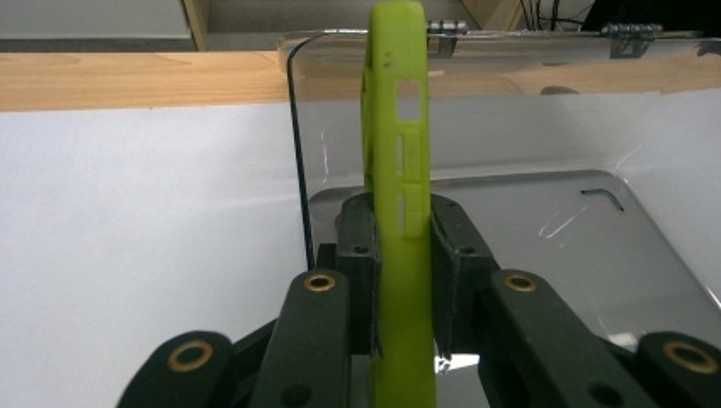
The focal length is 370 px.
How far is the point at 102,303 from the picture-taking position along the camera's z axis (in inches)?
6.80

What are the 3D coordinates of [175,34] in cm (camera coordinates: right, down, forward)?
(-62.6, -56.9, 123.5)

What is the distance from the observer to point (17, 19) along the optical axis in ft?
3.65

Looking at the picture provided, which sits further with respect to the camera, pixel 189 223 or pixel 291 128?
pixel 291 128

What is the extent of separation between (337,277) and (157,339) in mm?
135

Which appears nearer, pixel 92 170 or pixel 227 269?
pixel 227 269

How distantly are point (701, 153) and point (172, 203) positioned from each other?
1.242 feet

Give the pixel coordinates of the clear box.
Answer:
[527, 230]

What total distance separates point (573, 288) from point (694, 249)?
0.316 feet

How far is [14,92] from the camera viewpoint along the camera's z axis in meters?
0.27

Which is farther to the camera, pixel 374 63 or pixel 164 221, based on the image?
pixel 164 221

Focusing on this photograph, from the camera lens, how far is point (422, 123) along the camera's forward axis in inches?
3.94

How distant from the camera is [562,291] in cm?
20.1

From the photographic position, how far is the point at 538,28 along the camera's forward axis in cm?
156.9

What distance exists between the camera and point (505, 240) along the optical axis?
21.7 cm

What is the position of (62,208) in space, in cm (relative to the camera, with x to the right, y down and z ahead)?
(-16.3, 0.3, 19.9)

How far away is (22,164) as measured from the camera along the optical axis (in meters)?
0.21

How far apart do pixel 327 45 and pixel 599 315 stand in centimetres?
19.2
